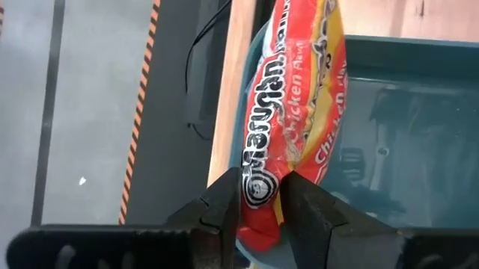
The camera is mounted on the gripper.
Query: Which way is the red Maruchan noodle packet located at column 296, row 100 from the gripper, left or right? Use a full sentence.
Result: From the hand's current position, the red Maruchan noodle packet located at column 296, row 100 is to the right.
Query: Q: Based on the wrist camera image, which vertical direction must the end effector shift to point directly at the red Maruchan noodle packet located at column 296, row 100? Use a full sentence.
Result: To aim directly at the red Maruchan noodle packet located at column 296, row 100, the end effector must shift, in its own camera frame, up.
